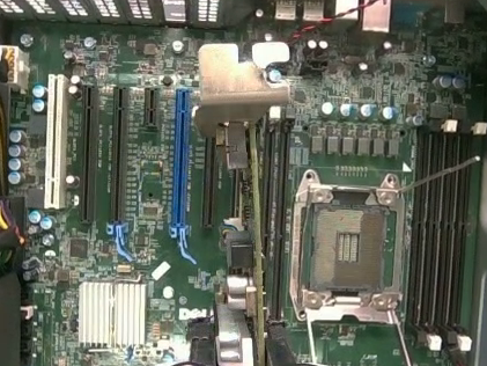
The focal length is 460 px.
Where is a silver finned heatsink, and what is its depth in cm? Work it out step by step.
Pixel: (112, 313)
Opposite edges: (79, 313), (145, 313)
Apparent span = 145 − 79 = 66 px
True span ≈ 4.4 cm
Distance from the camera = focal length × true span ÷ apparent span = 460 × 4.4 ÷ 66 = 30.7 cm
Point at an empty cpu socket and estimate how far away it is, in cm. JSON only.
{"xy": [347, 247], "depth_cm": 30.9}
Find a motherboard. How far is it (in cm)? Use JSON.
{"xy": [141, 251], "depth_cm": 30.7}
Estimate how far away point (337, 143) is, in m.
0.30
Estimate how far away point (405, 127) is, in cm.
30.8
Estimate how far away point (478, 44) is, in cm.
30.9
